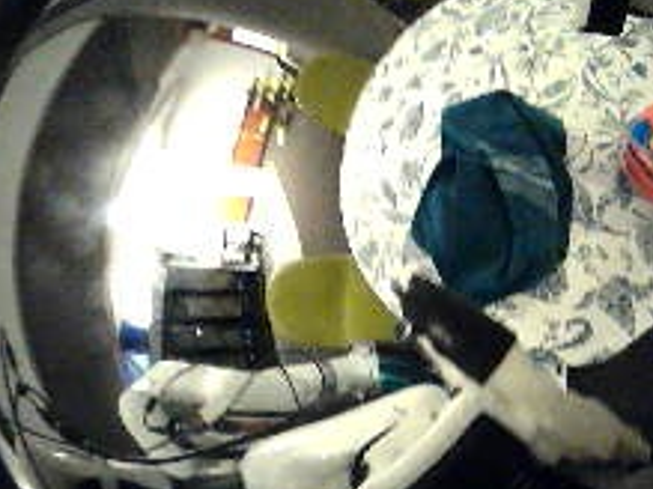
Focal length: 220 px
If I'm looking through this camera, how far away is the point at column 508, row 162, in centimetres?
22.3

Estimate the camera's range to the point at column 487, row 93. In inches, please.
10.0

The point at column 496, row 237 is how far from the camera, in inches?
9.0

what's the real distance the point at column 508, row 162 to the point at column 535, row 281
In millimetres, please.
158

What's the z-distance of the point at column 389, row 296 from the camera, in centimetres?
50.1

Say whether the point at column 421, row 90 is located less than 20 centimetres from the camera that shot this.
No.

